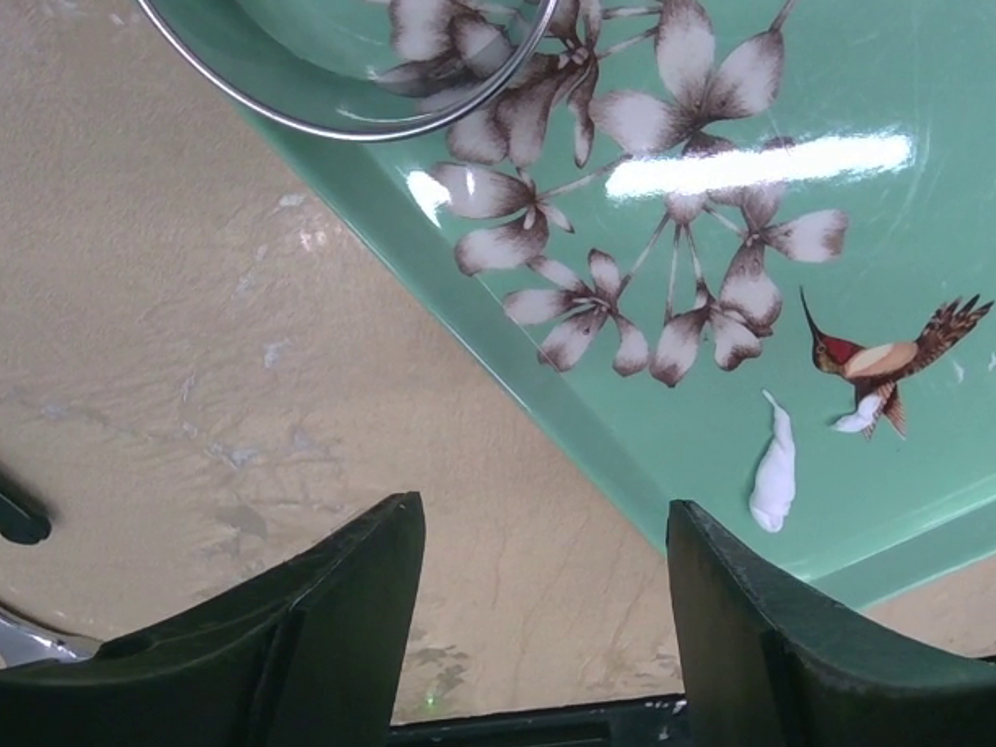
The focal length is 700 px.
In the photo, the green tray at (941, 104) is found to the right of the gripper.
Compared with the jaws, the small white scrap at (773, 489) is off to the right.
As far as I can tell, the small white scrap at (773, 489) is 26.5 centimeters from the camera.
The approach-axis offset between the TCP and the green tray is 10.1 centimeters.
